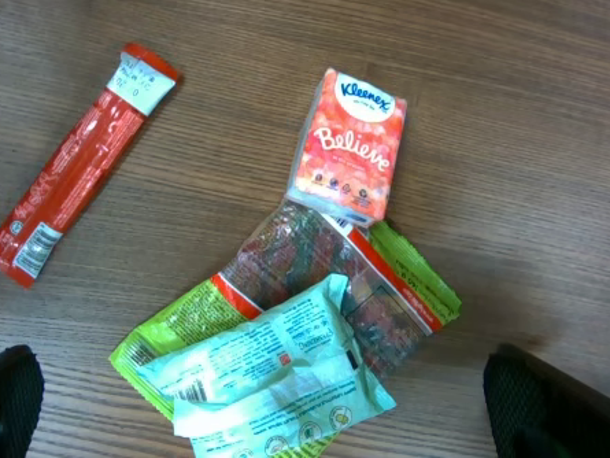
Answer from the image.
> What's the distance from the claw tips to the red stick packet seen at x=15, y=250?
Approximately 211 mm.
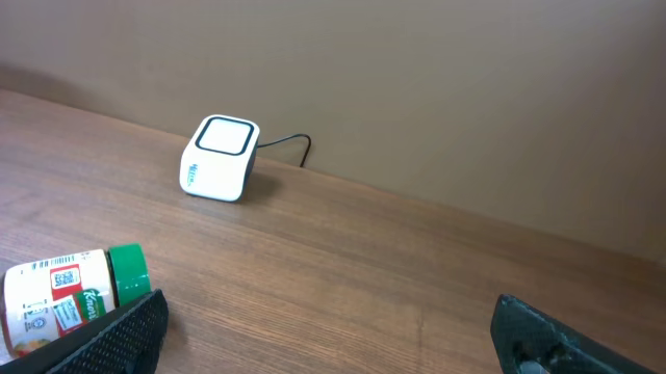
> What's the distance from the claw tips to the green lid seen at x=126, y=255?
Approximately 224 mm.
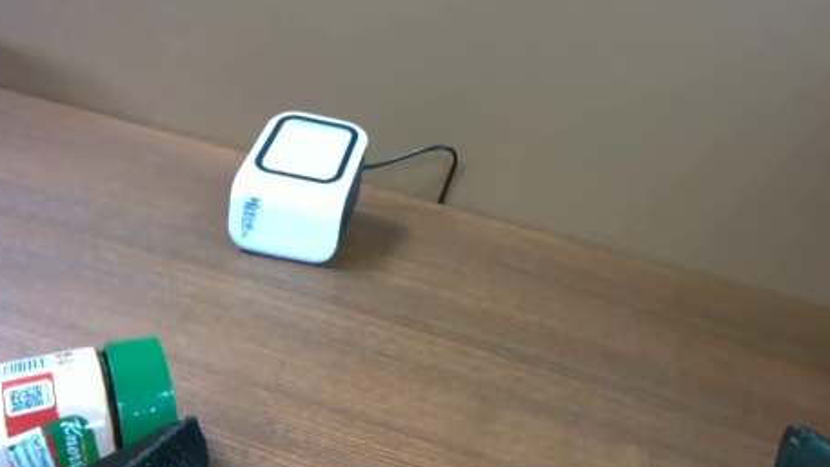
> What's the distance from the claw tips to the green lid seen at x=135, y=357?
Approximately 224 mm.
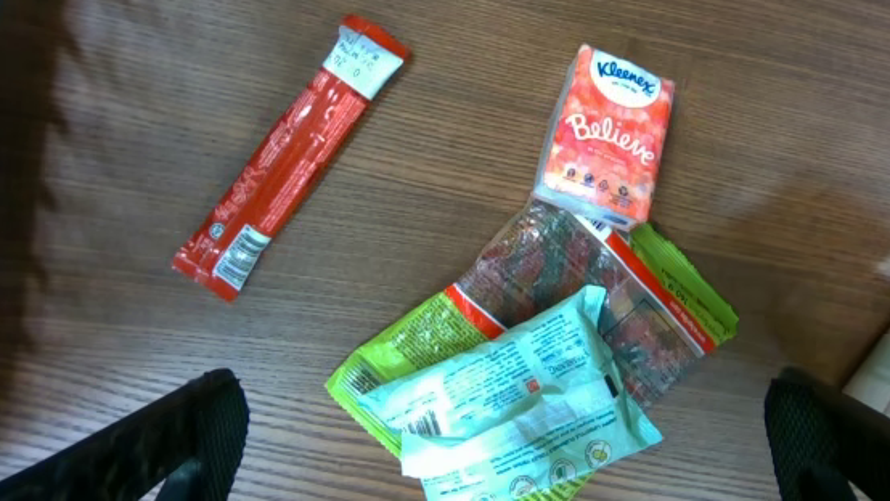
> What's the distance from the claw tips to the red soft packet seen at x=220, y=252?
Approximately 209 mm.
